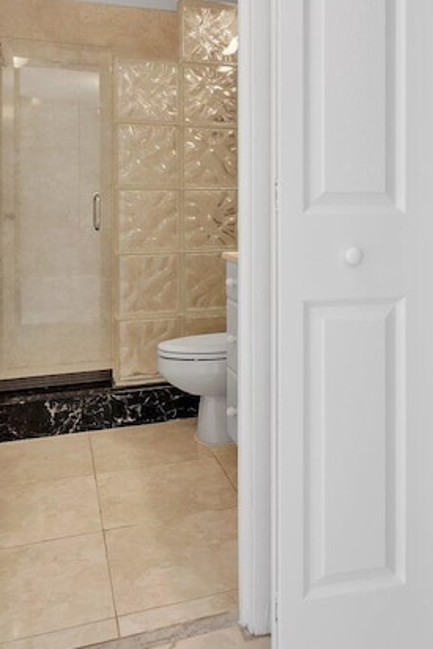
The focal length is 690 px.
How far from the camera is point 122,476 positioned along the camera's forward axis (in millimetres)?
2979

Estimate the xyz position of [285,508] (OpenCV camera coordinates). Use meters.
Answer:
(0.16, 0.39, 1.58)

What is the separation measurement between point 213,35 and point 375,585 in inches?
131

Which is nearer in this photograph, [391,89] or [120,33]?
[391,89]

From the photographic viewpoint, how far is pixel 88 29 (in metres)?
4.06

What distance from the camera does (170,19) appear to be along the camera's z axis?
411cm

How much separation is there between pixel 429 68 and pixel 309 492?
100 cm

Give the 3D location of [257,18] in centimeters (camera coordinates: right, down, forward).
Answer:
(10, -75, 161)

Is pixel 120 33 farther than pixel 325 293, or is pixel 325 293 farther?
pixel 120 33

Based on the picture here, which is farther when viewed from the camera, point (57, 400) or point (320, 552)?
point (57, 400)

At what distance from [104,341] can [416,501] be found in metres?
3.03

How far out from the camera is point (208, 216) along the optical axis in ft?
13.9

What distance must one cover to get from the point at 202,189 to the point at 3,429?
67.1 inches

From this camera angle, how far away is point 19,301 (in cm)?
432

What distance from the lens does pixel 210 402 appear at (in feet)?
11.0

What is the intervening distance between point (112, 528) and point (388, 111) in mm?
1685

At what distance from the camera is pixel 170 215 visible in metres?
4.20

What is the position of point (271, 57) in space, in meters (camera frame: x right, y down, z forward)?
(0.14, -0.66, 1.63)

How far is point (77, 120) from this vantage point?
4215mm

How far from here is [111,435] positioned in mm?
3595

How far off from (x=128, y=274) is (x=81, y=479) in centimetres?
149
